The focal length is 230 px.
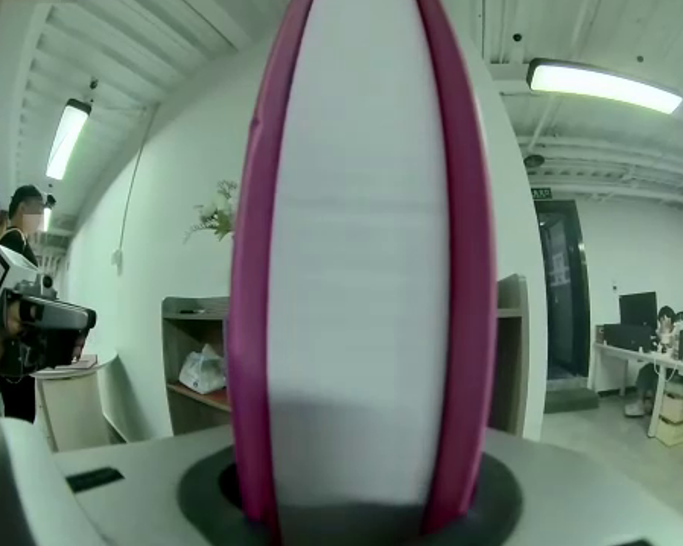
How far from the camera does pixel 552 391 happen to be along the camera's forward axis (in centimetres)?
207.2

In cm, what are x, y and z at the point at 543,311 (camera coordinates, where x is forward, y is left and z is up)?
(34.1, -37.9, -6.4)

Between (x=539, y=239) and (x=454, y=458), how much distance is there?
0.496 metres

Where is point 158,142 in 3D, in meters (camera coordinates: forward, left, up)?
(1.154, 1.155, 0.853)

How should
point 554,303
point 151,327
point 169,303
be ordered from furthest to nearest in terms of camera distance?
1. point 554,303
2. point 151,327
3. point 169,303

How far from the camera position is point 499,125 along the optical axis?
1.388 ft

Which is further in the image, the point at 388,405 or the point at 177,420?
the point at 177,420

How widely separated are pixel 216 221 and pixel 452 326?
0.507m

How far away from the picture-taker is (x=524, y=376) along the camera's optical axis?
0.247m

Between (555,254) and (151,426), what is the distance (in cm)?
445.1

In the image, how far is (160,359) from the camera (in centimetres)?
82.3

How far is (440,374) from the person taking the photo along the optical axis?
0.050m

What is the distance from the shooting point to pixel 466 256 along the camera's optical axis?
4.9 cm

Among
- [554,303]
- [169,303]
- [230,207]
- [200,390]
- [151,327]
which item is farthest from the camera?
[554,303]

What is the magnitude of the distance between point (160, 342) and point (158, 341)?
16 mm

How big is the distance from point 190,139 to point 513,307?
142.7cm

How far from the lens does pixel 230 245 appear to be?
2.329ft

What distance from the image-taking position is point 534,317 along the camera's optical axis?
1.138 ft

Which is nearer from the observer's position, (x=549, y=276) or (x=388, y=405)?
(x=388, y=405)

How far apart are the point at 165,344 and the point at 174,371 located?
0.090 m

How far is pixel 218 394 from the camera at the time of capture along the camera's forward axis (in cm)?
50.9

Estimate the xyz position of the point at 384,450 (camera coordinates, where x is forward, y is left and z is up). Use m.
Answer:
(0.048, -0.011, -0.045)

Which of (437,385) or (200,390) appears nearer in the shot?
(437,385)
